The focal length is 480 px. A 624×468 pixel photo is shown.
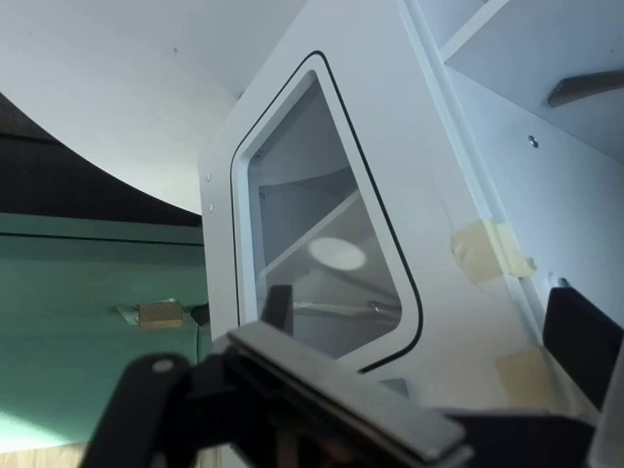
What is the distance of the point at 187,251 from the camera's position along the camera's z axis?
5.124 feet

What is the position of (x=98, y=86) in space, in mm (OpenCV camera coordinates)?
(-194, -134, 444)

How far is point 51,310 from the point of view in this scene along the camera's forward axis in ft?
5.330

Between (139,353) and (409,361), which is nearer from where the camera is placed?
(409,361)

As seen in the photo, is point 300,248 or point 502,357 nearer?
point 502,357

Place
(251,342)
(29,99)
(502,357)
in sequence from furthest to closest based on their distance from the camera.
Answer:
1. (29,99)
2. (502,357)
3. (251,342)

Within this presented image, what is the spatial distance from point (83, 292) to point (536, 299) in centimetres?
161.4

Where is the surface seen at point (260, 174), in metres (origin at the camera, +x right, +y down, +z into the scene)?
(-0.042, -0.049, 0.394)

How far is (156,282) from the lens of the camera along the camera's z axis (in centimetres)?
159.4

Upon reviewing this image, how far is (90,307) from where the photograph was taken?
166.6 centimetres

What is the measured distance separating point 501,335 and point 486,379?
0.060 ft

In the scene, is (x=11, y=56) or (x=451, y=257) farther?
(x=11, y=56)

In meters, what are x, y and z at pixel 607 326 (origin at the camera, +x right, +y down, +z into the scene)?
(0.077, 0.024, 0.121)

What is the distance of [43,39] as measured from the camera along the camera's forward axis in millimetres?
395

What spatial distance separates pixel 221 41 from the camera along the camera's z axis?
16.51 inches

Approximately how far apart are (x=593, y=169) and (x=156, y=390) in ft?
1.036

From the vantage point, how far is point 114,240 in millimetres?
1464

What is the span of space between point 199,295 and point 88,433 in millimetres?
617

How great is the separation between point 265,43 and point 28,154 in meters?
1.443

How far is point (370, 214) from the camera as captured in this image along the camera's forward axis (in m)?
0.245

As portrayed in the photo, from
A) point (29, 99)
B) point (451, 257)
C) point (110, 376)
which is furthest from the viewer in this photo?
point (110, 376)

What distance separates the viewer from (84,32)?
0.394m

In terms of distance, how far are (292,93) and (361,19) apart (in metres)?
0.074
